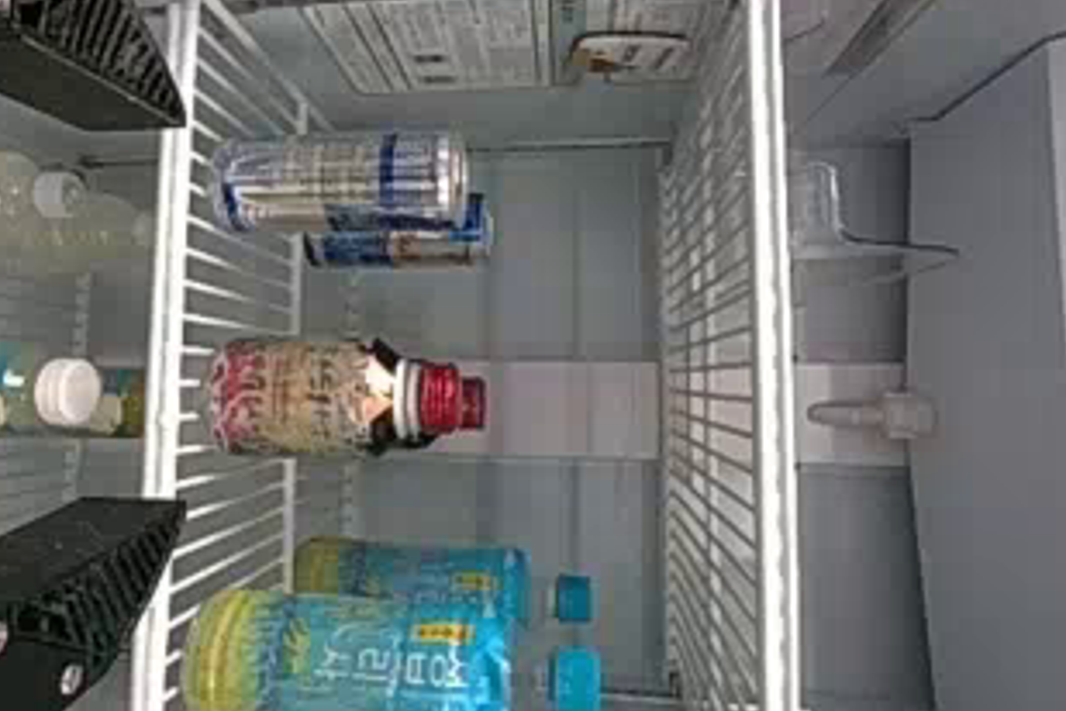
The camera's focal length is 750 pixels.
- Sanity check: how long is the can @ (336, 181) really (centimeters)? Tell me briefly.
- Approximately 13.5 centimeters.
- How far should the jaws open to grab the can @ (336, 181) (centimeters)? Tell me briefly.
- Approximately 4.8 centimeters.
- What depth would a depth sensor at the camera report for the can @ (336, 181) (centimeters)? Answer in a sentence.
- Its depth is about 38.5 centimeters.
